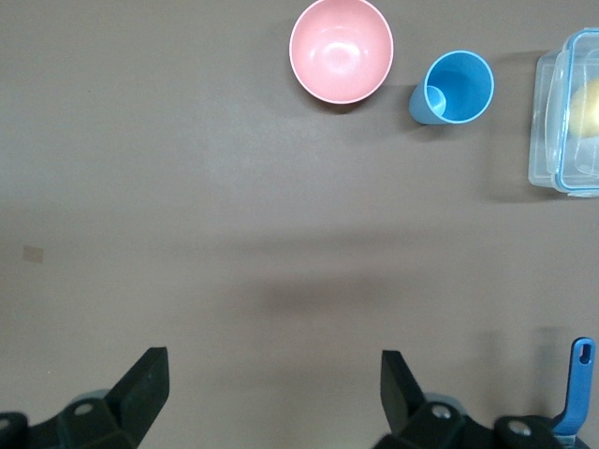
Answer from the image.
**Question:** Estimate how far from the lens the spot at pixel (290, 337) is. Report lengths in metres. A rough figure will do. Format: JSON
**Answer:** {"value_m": 0.58}

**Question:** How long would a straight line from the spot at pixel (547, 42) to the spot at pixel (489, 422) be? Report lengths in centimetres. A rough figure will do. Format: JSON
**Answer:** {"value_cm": 60}

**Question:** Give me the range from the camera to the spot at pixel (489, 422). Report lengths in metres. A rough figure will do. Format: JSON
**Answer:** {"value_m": 0.60}

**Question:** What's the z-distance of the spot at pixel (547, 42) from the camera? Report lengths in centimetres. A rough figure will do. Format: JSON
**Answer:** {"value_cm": 53}

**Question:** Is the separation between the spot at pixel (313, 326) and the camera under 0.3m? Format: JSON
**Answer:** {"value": false}

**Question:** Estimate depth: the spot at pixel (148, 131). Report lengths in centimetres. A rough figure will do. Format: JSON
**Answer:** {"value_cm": 53}

